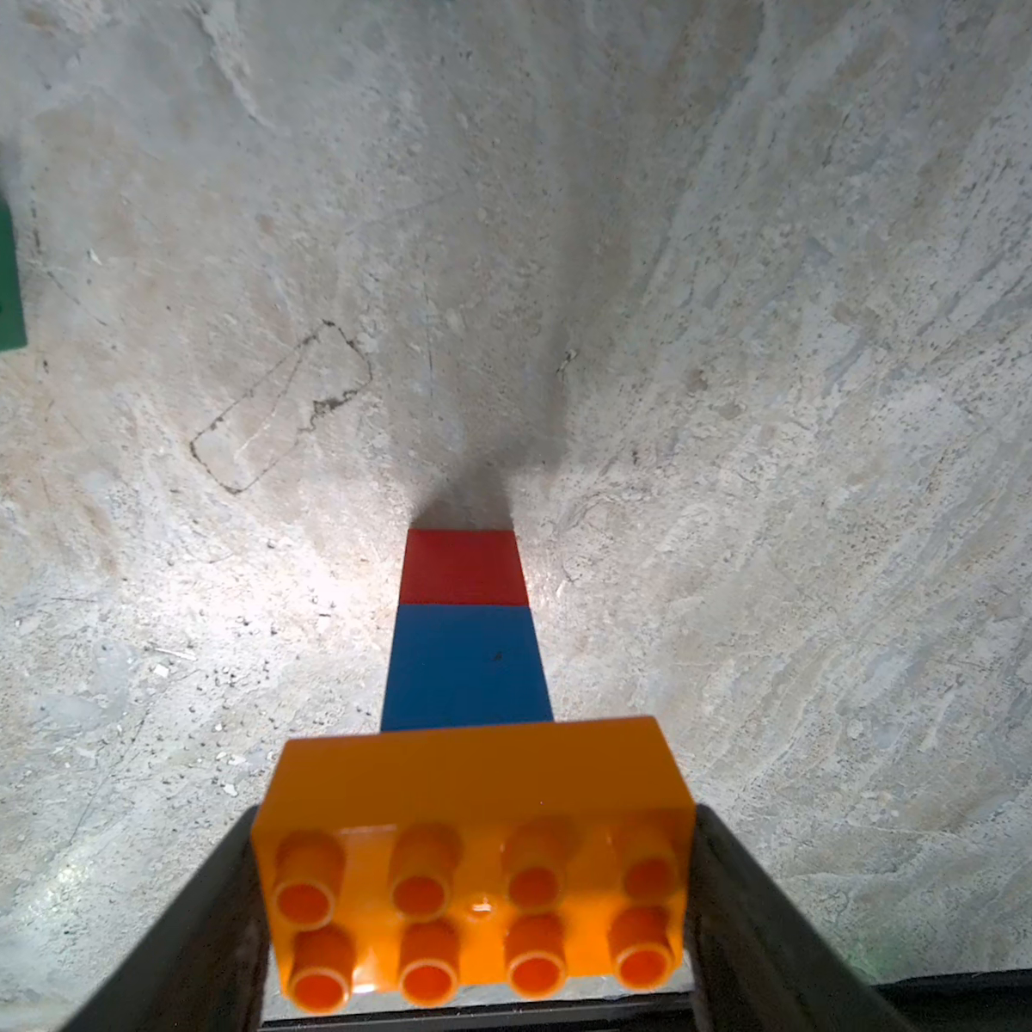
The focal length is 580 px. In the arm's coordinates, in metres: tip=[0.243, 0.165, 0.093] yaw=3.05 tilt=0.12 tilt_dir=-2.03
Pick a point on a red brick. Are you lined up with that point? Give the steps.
Red brick: at (464, 569)
Going straight down, the gripper lands at: (473, 840)
Error right in the image ≈ 0.000 m
Error up in the image ≈ 0.012 m
Image right, in the arm's axes = (cos(yaw), sin(yaw)) = (cos(3.05), sin(3.05)) = (-0.996, 0.091)
Image up, in the arm's axes = (-sin(yaw), cos(yaw)) = (-0.091, -0.996)
Move = error right × image right + error up × image up = 0.000 × (-0.996, 0.091) + 0.012 × (-0.091, -0.996) = (-0.001, -0.012) m
Target = tip + move = (0.243, 0.165) + (-0.001, -0.012) = (0.242, 0.153) m
Length of the move = √((-0.001)² + (-0.012)²) = 0.012 m
Lined up (within 0.02 m)? 0.012 < 0.02, so yes
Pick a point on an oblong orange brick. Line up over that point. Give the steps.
Oblong orange brick: at (472, 882)
Going straight down, the gripper lands at: (473, 840)
Error right in the image ≈ -0.001 m
Error up in the image ≈ 0.005 m, ignoring height (the point only appears below the landing spot because of the viewpoint)
Image right, in the arm's axes = (cos(yaw), sin(yaw)) = (cos(3.05), sin(3.05)) = (-0.996, 0.091)
Image up, in the arm's axes = (-sin(yaw), cos(yaw)) = (-0.091, -0.996)
Move = error right × image right + error up × image up = -0.001 × (-0.996, 0.091) + 0.005 × (-0.091, -0.996) = (0.001, -0.005) m
Target = tip + move = (0.243, 0.165) + (0.001, -0.005) = (0.244, 0.160) m
Length of the move = √(0.001² + (-0.005)²) = 0.005 m
Lined up already (within 0.02 m)? 0.005 < 0.02, so yes
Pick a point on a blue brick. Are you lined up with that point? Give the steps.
Blue brick: at (469, 665)
Going straight down, the gripper lands at: (473, 840)
Error right in the image ≈ 0.000 m
Error up in the image ≈ 0.007 m
Image right, in the arm's axes = (cos(yaw), sin(yaw)) = (cos(3.05), sin(3.05)) = (-0.996, 0.091)
Image up, in the arm's axes = (-sin(yaw), cos(yaw)) = (-0.091, -0.996)
Move = error right × image right + error up × image up = 0.000 × (-0.996, 0.091) + 0.007 × (-0.091, -0.996) = (-0.001, -0.007) m
Target = tip + move = (0.243, 0.165) + (-0.001, -0.007) = (0.242, 0.158) m
Length of the move = √((-0.001)² + (-0.007)²) = 0.007 m
Lined up (within 0.02 m)? 0.007 < 0.02, so yes
